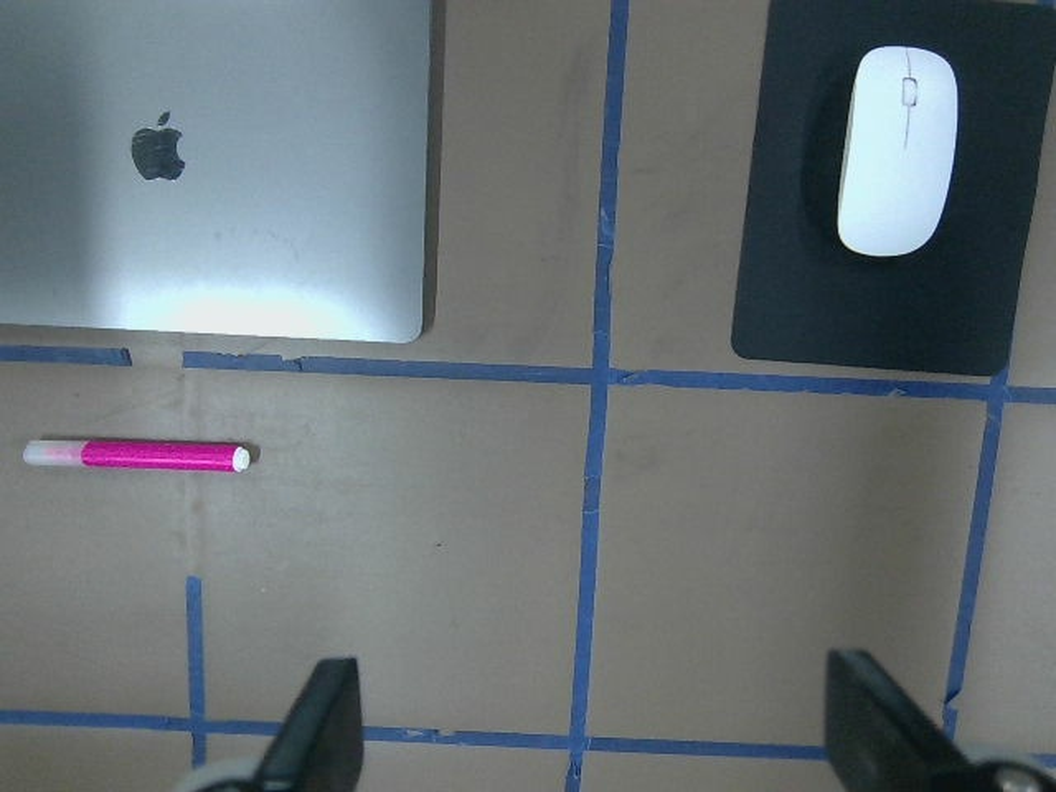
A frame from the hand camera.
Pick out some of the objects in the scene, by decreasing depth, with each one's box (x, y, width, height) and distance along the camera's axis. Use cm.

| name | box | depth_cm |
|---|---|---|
| pink marker | [23, 441, 228, 31] | 45.8 |
| black mouse pad | [733, 0, 323, 375] | 45.0 |
| silver laptop | [0, 0, 432, 342] | 43.4 |
| white computer mouse | [838, 46, 121, 211] | 41.2 |

